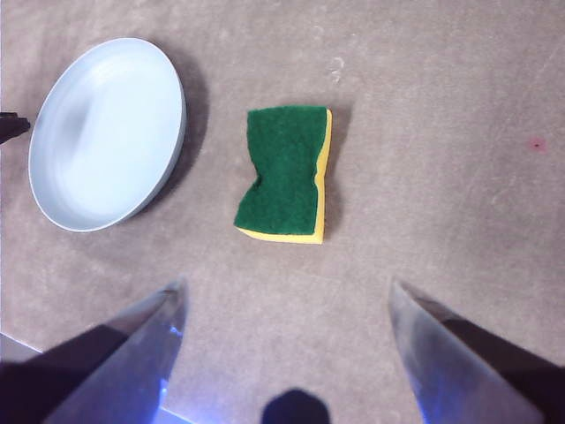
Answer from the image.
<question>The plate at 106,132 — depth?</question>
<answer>42.5 cm.</answer>
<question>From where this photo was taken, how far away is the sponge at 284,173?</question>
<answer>29.9 cm.</answer>
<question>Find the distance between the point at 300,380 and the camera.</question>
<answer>29.6 cm.</answer>
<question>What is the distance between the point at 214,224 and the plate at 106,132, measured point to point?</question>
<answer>17.4 cm.</answer>
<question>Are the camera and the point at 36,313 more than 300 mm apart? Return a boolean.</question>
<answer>True</answer>
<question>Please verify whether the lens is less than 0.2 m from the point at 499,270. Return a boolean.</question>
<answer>False</answer>
